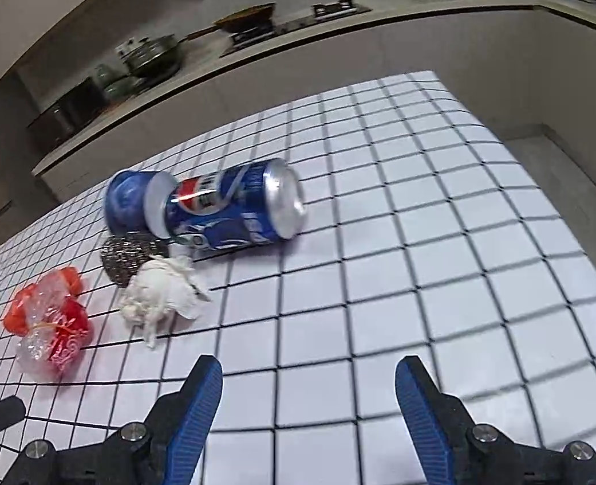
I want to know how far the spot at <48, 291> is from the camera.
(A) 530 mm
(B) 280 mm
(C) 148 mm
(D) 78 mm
(B)
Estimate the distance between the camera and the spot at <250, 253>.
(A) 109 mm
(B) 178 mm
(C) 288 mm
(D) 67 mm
(C)
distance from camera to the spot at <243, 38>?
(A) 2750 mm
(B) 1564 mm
(B)
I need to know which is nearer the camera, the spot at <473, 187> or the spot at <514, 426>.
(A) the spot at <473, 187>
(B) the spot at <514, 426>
(B)
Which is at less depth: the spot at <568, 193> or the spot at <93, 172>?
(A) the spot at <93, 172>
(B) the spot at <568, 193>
(B)
